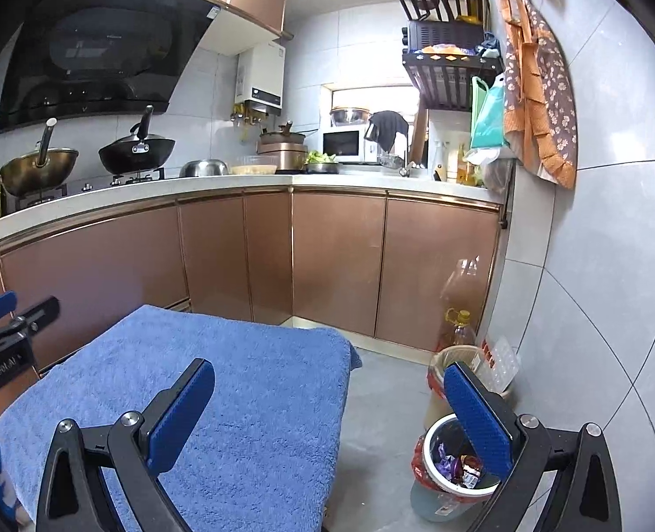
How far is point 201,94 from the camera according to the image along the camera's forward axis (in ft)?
3.927

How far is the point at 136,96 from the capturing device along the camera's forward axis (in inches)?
31.64

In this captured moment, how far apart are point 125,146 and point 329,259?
0.970 metres

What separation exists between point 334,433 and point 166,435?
312 mm

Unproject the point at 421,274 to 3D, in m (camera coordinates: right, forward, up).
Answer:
(0.375, 1.038, -0.032)

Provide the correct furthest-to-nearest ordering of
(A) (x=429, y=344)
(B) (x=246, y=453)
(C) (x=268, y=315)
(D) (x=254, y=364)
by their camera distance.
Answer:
(C) (x=268, y=315) > (A) (x=429, y=344) > (D) (x=254, y=364) > (B) (x=246, y=453)

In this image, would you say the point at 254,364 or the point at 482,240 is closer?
the point at 254,364

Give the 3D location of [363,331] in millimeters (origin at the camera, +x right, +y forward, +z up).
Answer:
(171, 1233, -304)

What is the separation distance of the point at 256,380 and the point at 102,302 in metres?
0.499

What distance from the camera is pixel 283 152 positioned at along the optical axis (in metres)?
1.463

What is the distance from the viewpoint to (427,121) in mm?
1328

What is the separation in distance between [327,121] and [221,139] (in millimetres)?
699

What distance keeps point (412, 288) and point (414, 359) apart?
1.135ft

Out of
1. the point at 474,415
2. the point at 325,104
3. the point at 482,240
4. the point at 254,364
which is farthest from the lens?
the point at 325,104

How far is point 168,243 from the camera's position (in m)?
0.709

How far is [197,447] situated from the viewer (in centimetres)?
26.8

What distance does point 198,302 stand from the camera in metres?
0.845

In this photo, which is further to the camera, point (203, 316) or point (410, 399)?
point (410, 399)

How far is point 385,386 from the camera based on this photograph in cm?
101.4

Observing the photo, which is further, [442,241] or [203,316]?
[442,241]

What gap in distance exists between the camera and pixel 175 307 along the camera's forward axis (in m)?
0.757

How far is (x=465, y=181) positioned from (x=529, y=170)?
724 millimetres

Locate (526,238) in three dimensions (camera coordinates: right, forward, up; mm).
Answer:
(609, 661, 94)
